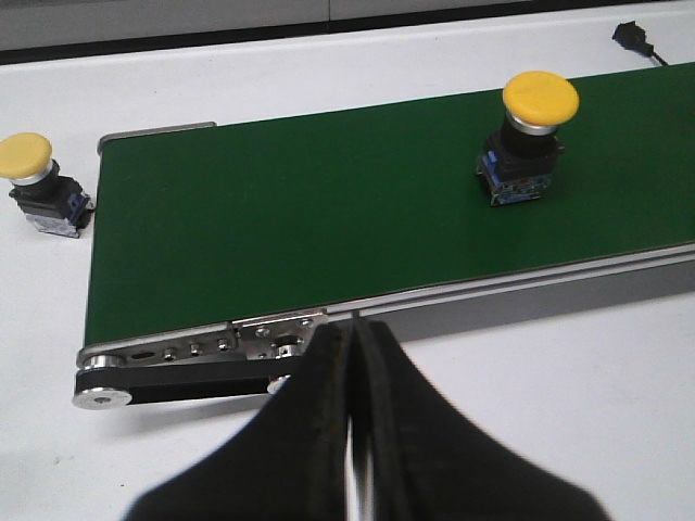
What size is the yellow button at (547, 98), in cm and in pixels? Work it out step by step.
True size ≈ 3.8 cm
Edge pixels: (503, 98), (578, 98)
Size in pixels = 578 - 503 = 75 px
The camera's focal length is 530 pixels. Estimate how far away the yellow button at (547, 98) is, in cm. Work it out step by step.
Depth = focal length * true size / size in pixels = 530 * 3.8 / 75 = 26.9 cm
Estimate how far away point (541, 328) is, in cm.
36.2
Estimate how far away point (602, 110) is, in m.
0.379
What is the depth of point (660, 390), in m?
0.337
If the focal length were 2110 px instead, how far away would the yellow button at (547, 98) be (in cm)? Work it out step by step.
Depth = focal length * true size / size in pixels = 2110 * 3.8 / 75 = 106.9 cm
